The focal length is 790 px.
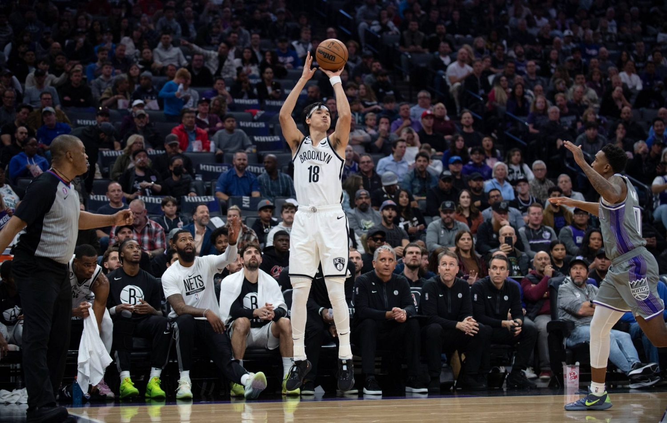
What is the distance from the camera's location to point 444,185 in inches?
490

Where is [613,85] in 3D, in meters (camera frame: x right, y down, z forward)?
(6.14, -2.76, 17.38)

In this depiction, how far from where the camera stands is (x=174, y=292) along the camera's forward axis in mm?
8266

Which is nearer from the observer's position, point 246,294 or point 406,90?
point 246,294

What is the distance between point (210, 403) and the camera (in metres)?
6.98

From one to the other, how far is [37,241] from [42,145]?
6.76m

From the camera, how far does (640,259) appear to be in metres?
6.26

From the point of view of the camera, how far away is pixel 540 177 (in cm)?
1337

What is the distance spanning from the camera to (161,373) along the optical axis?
8.23 m

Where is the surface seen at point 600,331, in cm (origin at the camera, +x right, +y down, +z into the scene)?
(216, 97, 639)

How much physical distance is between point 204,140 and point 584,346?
707cm

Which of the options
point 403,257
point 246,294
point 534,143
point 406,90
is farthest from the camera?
point 406,90

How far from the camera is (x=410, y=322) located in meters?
8.53

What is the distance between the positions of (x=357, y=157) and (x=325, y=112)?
6.74 m

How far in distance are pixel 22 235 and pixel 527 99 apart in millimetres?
12780

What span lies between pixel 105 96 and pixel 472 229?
6.72 metres

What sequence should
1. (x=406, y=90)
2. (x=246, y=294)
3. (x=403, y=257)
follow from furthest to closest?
(x=406, y=90), (x=403, y=257), (x=246, y=294)

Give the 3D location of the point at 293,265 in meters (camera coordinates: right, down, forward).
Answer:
(-0.32, 0.43, 6.38)

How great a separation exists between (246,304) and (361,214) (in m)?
3.46

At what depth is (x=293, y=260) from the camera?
21.0ft

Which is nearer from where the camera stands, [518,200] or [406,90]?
[518,200]

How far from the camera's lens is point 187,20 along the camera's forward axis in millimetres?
16938

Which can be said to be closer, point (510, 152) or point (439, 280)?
point (439, 280)
